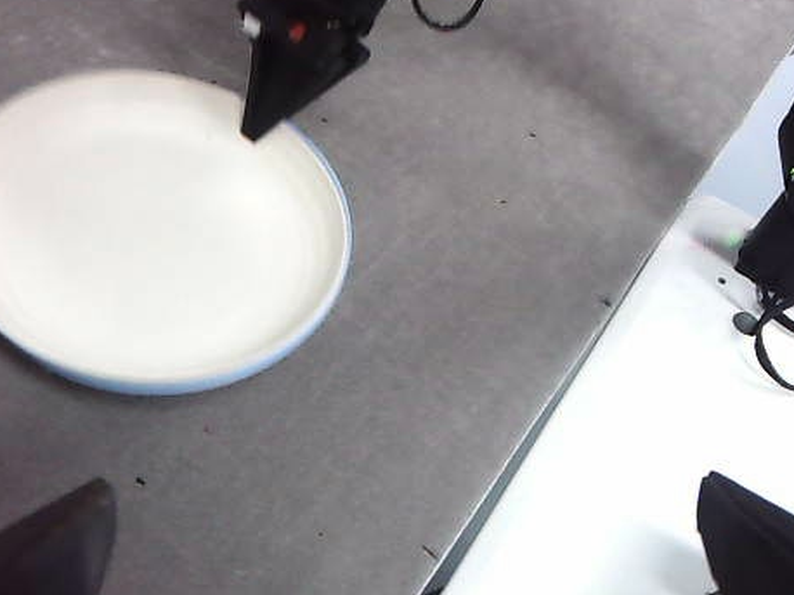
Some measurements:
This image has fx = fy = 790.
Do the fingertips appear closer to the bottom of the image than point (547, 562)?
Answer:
No.
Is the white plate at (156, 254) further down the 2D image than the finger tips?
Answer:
No.
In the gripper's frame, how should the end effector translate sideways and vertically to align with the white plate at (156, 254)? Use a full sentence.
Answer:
The in-plane displacement from the gripper axis to the white plate at (156, 254) amounts to 15.4 cm to the left and 6.5 cm down.
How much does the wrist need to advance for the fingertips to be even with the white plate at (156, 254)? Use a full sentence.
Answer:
Moving straight along its axis, the tool tip reaches the level of the white plate after 35.1 cm.
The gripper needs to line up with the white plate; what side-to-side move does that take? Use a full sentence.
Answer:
Measured left/right from the fingertips, the white plate sits 15.4 cm to the left.
